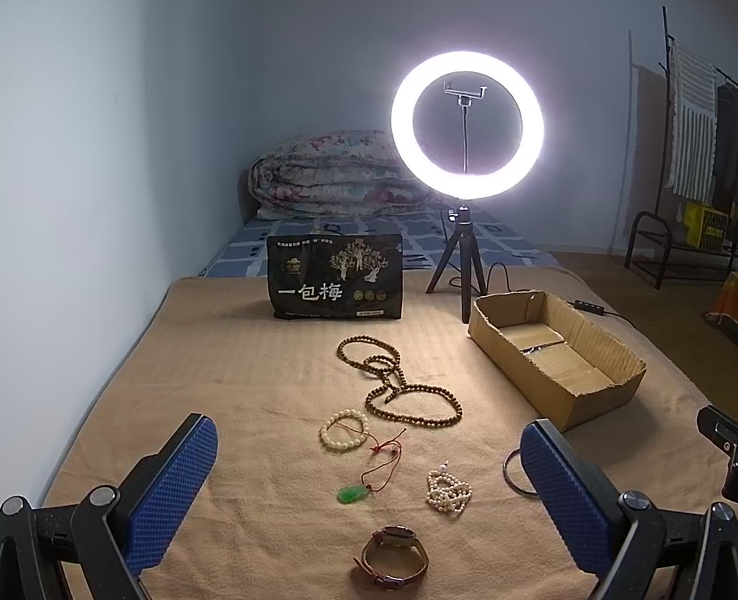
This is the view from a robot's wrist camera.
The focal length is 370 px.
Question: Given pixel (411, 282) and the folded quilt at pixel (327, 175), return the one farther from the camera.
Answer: The folded quilt at pixel (327, 175)

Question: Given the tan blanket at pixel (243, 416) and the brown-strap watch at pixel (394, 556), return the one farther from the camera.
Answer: The tan blanket

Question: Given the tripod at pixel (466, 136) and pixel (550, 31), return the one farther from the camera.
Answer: Pixel (550, 31)

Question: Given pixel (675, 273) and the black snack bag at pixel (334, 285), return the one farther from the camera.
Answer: Pixel (675, 273)

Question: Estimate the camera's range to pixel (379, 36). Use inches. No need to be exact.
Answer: About 57 in

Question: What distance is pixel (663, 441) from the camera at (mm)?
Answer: About 347 mm

